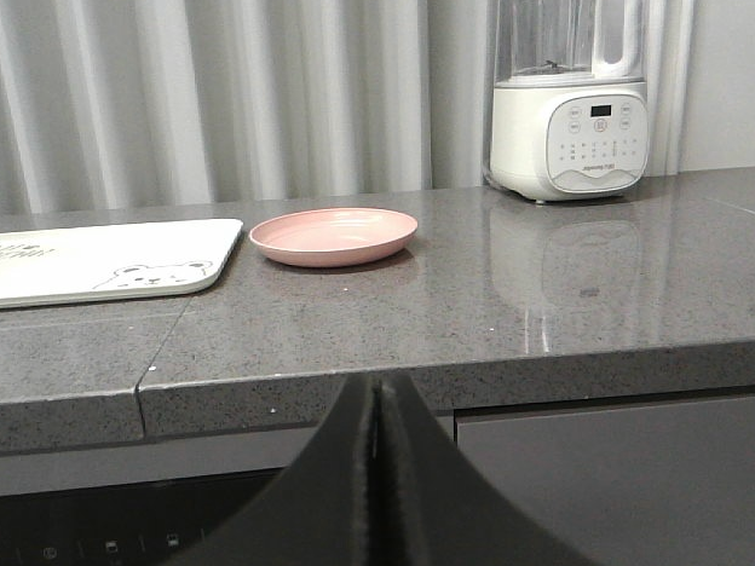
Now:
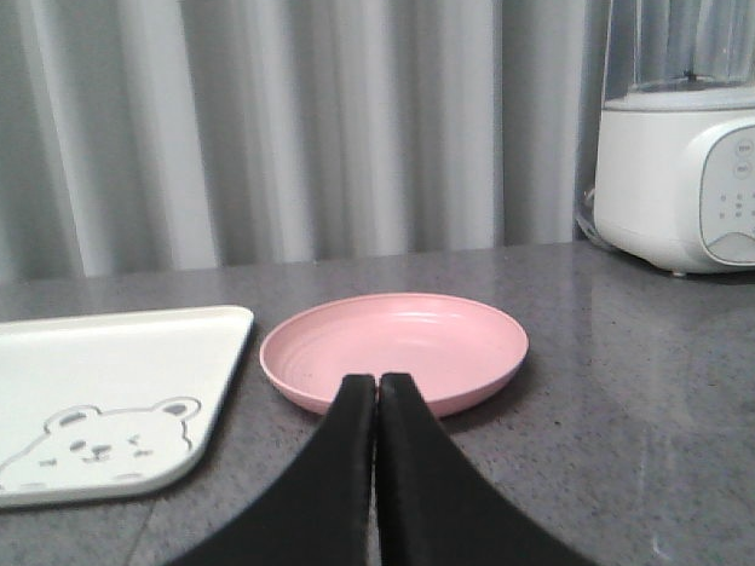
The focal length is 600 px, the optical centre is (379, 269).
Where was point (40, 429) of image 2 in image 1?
[112, 274]
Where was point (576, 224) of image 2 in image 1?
[482, 174]
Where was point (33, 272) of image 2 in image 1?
[67, 206]
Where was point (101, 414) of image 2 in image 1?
[148, 268]
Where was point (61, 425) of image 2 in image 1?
[124, 272]
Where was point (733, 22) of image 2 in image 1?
[579, 25]
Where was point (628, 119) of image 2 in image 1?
[506, 93]
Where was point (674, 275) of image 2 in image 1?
[537, 202]
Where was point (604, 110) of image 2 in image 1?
[494, 89]
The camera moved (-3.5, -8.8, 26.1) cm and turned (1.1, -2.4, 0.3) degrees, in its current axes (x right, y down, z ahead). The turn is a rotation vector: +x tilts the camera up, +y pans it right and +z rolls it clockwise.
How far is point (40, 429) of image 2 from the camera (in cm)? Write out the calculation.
Match in image 1: (112, 274)
Lens distortion: small
With the camera's turn undone = (112, 274) rotated by (-1.1, 2.4, -0.3) degrees = (142, 287)
Shift in y = 287 - 429 = -142 px
Pixels from centre = 287 - 269 = 18 px
Depth = (focal length × move down - pixels from centre × move ahead) / shift = (600 × (-8.8) - 18 × 26.1) / (-142) = (-5280 - 469.8) / (-142) = -5749.8 / (-142) = 40.5 cm
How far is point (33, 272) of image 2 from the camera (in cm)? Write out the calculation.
Match in image 1: (67, 206)
Lens distortion: small
With the camera's turn undone = (67, 206) rotated by (-1.1, 2.4, -0.3) degrees = (98, 220)
Shift in x = 98 - 33 = 65 px
Pixels from centre = 98 - 379 = -281 px
Depth = (focal length × move right - pixels from centre × move ahead) / shift = (600 × (-3.5) - (-281) × 26.1) / 65 = (-2100 - (-7334.1)) / 65 = 5234.1 / 65 = 80.5 cm
